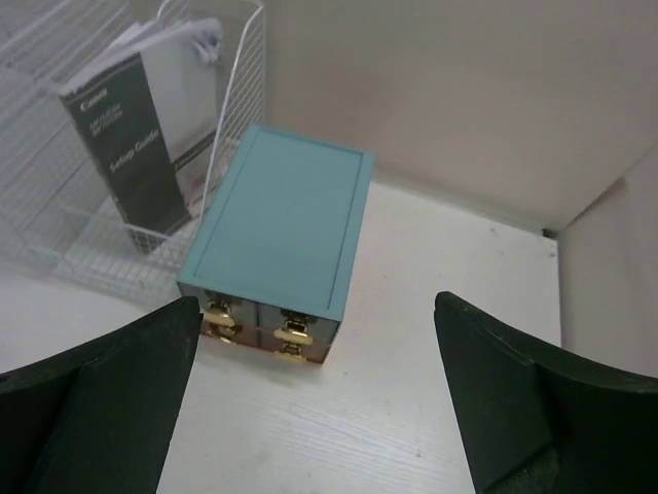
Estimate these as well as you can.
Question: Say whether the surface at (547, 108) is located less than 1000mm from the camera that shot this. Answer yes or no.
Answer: Yes.

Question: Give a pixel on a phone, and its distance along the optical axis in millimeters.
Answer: Not in this picture.

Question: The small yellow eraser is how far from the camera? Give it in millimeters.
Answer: Not visible.

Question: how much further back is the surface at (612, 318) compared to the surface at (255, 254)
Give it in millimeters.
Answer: 84mm.

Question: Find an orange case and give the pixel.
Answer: Not in the image.

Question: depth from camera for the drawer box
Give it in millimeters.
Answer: 441mm.

